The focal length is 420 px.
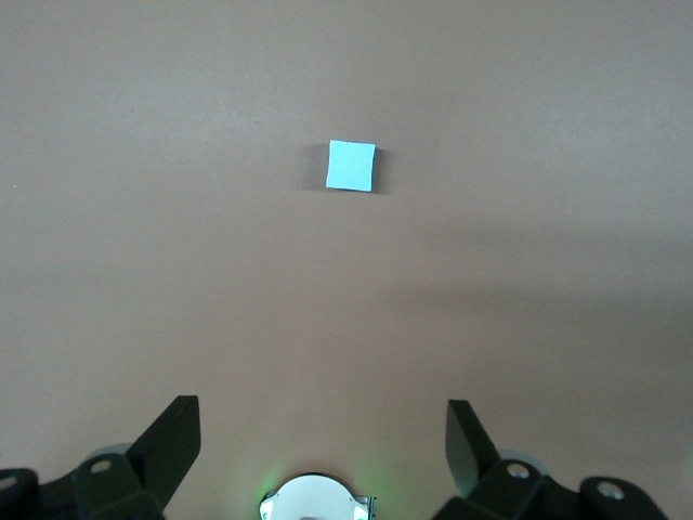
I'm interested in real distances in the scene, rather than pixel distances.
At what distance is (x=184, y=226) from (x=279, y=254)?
148mm

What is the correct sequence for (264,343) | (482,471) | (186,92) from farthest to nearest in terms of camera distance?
(264,343) → (186,92) → (482,471)

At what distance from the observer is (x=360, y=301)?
2.116 ft

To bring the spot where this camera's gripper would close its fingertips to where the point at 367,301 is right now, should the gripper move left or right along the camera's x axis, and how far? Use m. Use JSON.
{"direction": "right", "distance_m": 0.037}

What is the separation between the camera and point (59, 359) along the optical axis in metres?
0.679

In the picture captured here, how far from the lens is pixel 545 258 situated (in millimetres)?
622

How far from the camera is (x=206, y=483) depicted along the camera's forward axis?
0.728m

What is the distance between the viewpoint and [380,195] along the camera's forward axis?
1.999ft

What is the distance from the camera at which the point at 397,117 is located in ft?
1.918

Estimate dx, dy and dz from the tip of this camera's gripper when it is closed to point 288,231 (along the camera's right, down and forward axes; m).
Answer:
(-0.081, -0.112, 0.460)

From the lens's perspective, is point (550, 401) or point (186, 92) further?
point (550, 401)

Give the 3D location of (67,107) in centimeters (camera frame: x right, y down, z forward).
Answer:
(-40.1, -22.3, 59.1)

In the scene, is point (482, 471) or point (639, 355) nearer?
point (482, 471)

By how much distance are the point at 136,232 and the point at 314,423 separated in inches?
16.24

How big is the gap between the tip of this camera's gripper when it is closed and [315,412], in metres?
0.558

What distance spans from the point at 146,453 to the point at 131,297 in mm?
610

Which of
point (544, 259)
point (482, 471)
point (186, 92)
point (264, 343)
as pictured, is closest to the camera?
point (482, 471)

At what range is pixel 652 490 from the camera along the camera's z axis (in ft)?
2.307

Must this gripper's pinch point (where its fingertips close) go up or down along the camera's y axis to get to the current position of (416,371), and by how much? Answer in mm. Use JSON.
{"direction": "down", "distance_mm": 107}

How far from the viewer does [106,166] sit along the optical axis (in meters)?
0.609

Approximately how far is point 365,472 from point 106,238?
0.565 m

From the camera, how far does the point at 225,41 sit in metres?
0.566

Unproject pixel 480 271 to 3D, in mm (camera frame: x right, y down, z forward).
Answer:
(196, 10, 629)

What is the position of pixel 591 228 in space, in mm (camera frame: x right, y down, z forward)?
(354, -54, 610)

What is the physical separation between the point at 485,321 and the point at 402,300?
133mm

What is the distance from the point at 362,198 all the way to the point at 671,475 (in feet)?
2.265

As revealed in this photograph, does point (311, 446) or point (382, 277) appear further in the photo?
point (311, 446)
